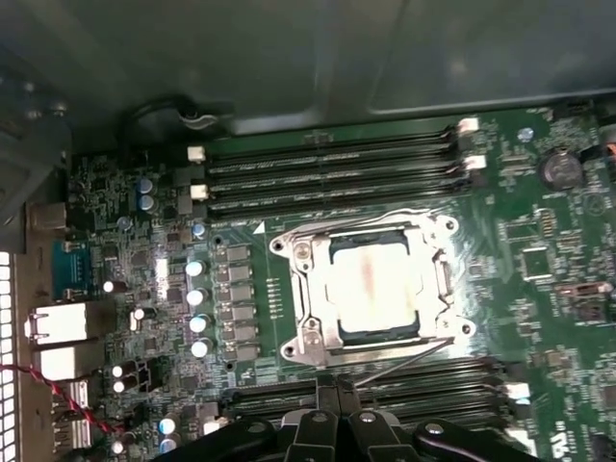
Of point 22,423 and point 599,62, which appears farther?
point 599,62

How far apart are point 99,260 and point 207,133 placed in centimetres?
9.0

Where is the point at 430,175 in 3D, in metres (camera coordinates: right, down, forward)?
(0.068, -0.033, 0.209)

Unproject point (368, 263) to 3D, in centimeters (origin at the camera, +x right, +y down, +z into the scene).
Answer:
(3.2, 1.4, 19.8)

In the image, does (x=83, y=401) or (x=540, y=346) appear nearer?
(x=83, y=401)

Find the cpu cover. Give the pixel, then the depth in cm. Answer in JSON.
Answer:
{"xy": [312, 288], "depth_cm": 19.8}

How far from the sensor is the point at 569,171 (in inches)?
8.14

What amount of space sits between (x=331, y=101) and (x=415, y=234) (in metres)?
0.08

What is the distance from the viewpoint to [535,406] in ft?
0.65

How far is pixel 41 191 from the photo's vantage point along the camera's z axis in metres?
0.19

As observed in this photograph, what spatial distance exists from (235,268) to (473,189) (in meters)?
0.14

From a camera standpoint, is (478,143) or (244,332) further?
(478,143)

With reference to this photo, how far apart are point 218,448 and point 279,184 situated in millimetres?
141

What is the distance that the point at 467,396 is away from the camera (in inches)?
7.64

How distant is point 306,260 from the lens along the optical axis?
201 millimetres

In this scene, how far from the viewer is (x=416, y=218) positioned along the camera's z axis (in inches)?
8.10

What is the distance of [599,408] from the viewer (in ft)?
0.65

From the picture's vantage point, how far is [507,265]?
0.21 metres
